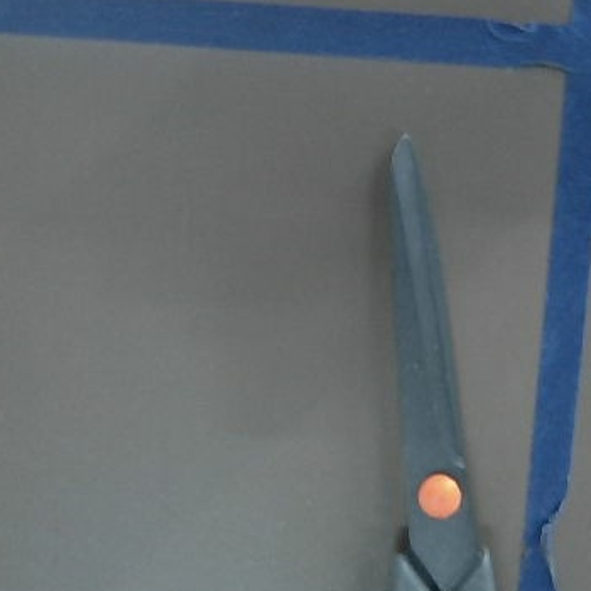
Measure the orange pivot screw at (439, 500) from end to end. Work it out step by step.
True span ≈ 1.1 cm
Edges: (439, 473), (439, 519)
Span in pixels = 519 − 473 = 46 px
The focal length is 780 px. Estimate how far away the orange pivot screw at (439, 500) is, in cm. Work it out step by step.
Distance from the camera = focal length × true span ÷ span in pixels = 780 × 1.1 ÷ 46 = 18.7 cm
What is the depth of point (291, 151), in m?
0.174
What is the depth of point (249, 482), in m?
0.186
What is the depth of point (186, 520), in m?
0.188
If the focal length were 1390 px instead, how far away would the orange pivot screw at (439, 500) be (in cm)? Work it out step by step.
Distance from the camera = focal length × true span ÷ span in pixels = 1390 × 1.1 ÷ 46 = 33.2 cm
